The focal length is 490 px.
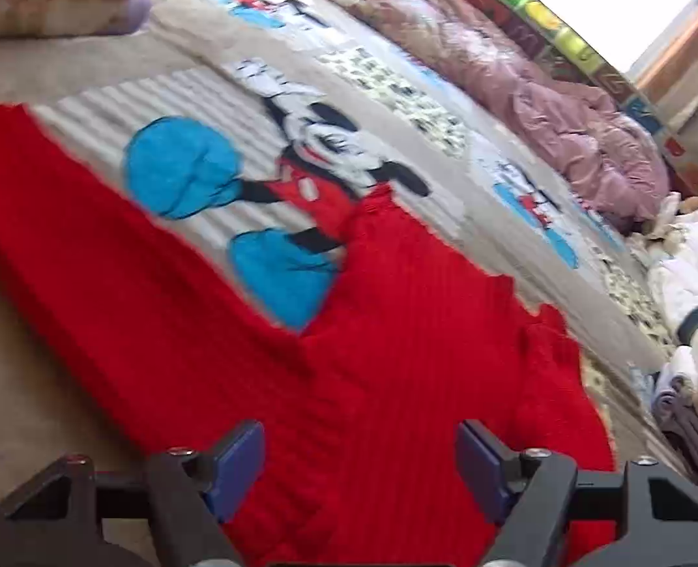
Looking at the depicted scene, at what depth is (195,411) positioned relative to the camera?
16.9 centimetres

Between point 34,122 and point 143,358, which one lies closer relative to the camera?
point 143,358

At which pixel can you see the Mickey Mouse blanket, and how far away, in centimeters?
[1, 353], 15.0 centimeters

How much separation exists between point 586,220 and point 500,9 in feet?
3.272

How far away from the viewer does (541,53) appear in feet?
4.543

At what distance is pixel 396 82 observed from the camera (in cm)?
70.9

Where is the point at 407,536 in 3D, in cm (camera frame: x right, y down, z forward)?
(2.3, 10.2, 17.7)

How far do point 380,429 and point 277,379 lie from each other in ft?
0.168

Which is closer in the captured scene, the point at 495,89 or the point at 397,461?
the point at 397,461

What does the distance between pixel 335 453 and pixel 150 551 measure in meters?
0.083

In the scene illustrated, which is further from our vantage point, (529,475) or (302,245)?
(302,245)

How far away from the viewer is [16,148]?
0.202m

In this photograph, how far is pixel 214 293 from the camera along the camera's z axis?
21.1cm

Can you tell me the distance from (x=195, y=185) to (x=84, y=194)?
0.268ft

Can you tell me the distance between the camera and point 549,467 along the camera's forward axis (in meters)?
0.088

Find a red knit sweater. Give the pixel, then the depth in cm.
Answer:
(392,353), 24.9 cm

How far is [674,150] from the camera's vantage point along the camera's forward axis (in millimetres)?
1282

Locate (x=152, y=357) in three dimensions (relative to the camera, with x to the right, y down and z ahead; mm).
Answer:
(-76, 28, 175)

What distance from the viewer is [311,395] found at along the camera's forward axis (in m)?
0.202
